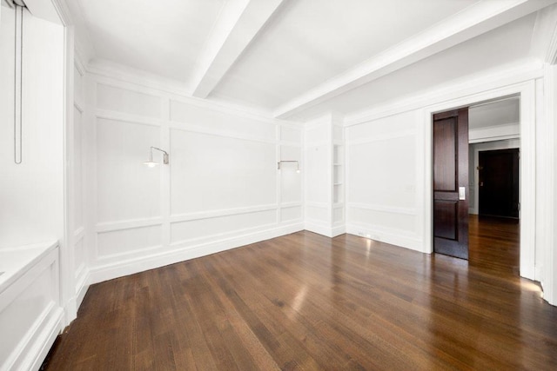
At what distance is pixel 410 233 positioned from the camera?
375 cm

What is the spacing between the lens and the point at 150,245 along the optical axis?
2998 mm

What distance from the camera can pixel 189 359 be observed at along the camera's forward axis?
1497 mm

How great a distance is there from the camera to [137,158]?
9.43 ft

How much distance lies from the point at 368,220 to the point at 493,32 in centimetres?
337

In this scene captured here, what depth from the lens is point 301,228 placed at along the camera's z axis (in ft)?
16.7

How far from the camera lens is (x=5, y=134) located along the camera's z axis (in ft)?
5.17

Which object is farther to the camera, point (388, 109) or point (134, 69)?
point (388, 109)

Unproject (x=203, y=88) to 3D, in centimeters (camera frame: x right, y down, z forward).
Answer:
(-115, -149, 303)

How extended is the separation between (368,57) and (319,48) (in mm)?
678

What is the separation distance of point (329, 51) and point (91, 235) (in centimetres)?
380

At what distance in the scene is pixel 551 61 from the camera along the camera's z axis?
209cm

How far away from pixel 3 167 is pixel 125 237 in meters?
1.53

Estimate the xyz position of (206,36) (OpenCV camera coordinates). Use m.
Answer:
(-0.80, -1.66, 2.19)

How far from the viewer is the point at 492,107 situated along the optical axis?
421 centimetres

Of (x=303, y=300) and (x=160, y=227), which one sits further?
(x=160, y=227)

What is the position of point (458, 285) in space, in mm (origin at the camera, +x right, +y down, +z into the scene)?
(2242, 1249, 2465)

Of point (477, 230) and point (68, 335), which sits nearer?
point (68, 335)

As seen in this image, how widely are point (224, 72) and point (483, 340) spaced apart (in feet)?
12.4

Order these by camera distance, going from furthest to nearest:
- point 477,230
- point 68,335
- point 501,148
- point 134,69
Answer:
point 501,148 → point 477,230 → point 134,69 → point 68,335

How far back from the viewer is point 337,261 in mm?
3242

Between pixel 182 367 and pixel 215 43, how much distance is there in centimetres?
299

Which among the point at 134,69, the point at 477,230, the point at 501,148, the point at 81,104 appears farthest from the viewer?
the point at 501,148
